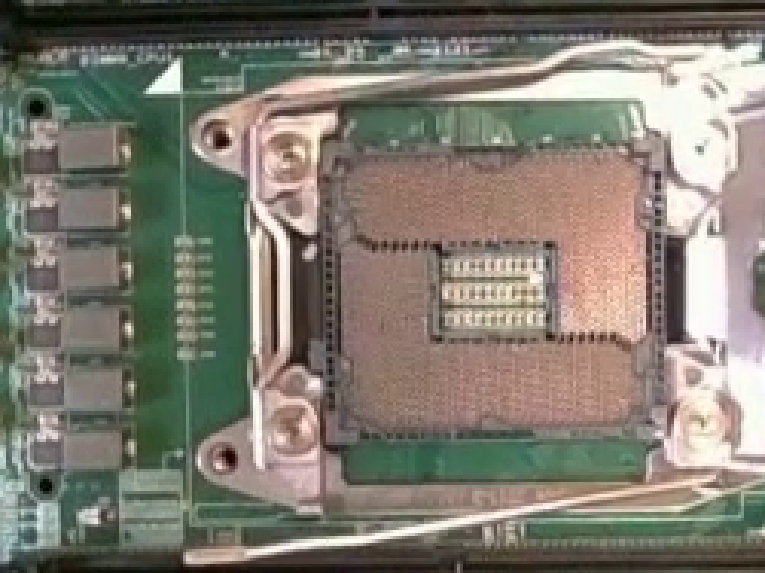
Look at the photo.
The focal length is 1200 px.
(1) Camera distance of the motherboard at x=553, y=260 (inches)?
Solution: ~8.1 inches
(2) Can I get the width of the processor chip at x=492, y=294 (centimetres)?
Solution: ~5.8 centimetres
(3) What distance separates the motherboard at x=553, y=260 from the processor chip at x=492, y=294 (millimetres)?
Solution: ~12 millimetres
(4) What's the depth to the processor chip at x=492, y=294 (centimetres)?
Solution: ~20.8 centimetres
